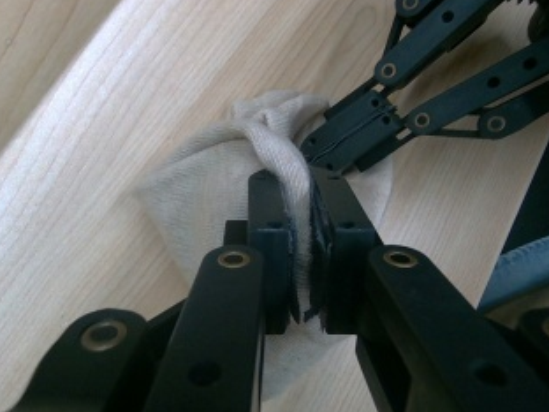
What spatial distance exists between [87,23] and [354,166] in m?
0.127

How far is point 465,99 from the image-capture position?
0.414 feet

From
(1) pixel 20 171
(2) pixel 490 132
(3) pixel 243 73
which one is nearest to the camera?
(2) pixel 490 132

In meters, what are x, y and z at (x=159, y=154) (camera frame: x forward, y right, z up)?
(0.158, -0.048, 0.022)

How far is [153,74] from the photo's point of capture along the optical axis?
0.532ft

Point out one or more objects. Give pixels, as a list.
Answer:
- beige sock [201,183]

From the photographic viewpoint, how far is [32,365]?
137 millimetres

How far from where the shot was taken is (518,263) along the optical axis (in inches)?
10.77

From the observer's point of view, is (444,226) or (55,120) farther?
(444,226)

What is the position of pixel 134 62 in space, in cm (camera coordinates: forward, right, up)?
(16.1, -6.0, 6.1)

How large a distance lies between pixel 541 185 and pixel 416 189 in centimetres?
16.8

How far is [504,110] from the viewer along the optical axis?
4.78 inches

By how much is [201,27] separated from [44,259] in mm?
118

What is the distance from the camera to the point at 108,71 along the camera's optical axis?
0.518 feet

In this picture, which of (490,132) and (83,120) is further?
(83,120)

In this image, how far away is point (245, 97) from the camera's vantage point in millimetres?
169

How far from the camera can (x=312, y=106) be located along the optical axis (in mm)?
147

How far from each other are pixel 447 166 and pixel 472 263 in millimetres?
48
